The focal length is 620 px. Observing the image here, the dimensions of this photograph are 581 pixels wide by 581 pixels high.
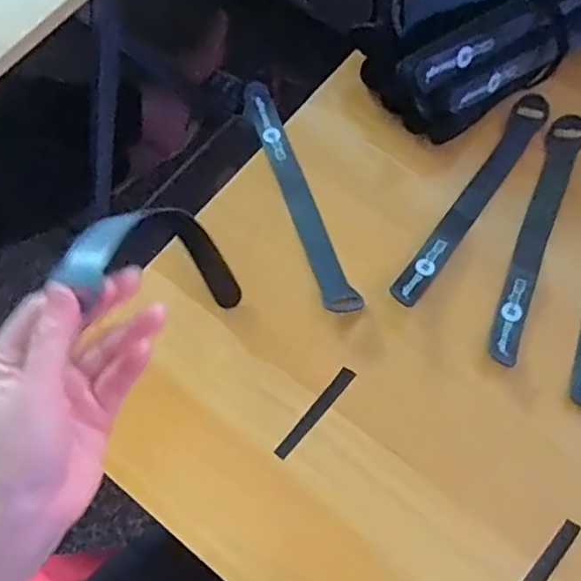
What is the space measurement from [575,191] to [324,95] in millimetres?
202

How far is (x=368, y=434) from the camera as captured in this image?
39.4 cm

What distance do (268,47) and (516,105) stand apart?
2.223ft

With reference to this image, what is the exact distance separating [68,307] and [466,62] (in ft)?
1.062

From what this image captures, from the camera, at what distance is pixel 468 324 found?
41.8 cm

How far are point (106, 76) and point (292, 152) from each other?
42.6 centimetres

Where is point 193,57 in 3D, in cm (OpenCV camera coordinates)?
(-15.3, -36.2, 102.3)

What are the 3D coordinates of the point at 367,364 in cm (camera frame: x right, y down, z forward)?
(5.1, 5.0, 41.1)

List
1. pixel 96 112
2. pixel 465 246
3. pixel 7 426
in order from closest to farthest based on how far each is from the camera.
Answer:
pixel 7 426
pixel 465 246
pixel 96 112

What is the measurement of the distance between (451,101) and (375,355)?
187 millimetres

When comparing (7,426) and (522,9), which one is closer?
(7,426)

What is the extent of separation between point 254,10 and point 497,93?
26.23 inches

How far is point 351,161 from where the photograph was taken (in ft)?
1.602

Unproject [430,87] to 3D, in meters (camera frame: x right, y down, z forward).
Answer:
(0.096, -0.137, 0.444)

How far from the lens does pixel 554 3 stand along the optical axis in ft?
1.555

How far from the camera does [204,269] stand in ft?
1.374

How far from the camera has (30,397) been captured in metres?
0.285

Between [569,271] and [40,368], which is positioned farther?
[569,271]

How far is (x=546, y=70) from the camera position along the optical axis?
0.489 metres

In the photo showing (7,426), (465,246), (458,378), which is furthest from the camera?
(465,246)

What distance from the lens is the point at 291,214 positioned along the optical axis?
45.5 cm

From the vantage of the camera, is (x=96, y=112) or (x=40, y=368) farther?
(x=96, y=112)

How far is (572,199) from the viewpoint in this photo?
46.0cm
